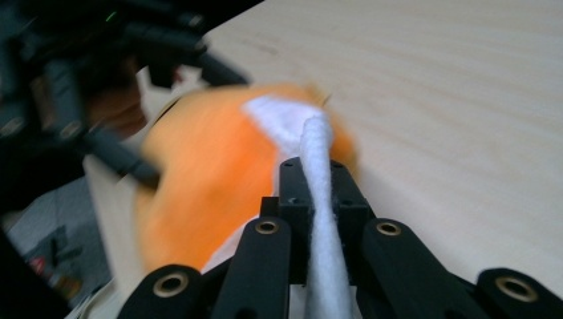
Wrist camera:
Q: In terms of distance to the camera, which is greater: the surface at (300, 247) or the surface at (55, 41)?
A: Between the surface at (55, 41) and the surface at (300, 247), the one that lies farther from the camera is the surface at (55, 41).
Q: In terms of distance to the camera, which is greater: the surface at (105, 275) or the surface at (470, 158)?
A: Between the surface at (470, 158) and the surface at (105, 275), the one that lies farther from the camera is the surface at (105, 275).
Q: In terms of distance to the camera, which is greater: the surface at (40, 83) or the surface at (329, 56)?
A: Between the surface at (329, 56) and the surface at (40, 83), the one that lies farther from the camera is the surface at (329, 56).
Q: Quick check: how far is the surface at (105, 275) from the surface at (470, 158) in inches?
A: The estimated distance from the surface at (470, 158) to the surface at (105, 275) is 49.3 inches.
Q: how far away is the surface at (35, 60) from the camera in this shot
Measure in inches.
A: The estimated depth of the surface at (35, 60) from the camera is 6.0 inches.
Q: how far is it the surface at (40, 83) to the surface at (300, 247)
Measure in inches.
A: The 3D distance between the surface at (40, 83) and the surface at (300, 247) comes to 6.7 inches.
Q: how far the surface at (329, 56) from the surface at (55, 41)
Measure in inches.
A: The surface at (55, 41) lies at a distance from the surface at (329, 56) of about 10.1 inches.
